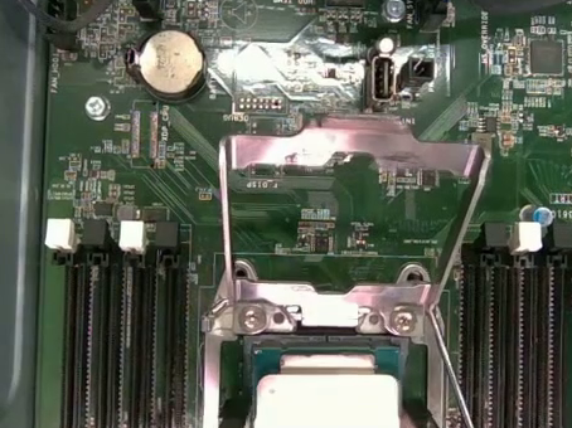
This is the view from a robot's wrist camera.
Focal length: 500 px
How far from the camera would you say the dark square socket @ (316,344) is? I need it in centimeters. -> 15.3 centimetres
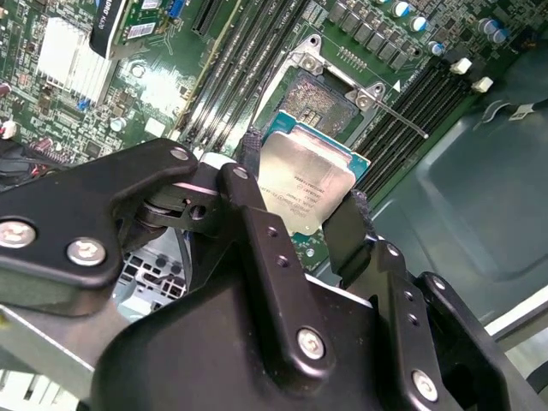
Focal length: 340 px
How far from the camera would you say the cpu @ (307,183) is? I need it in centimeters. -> 14.5 centimetres
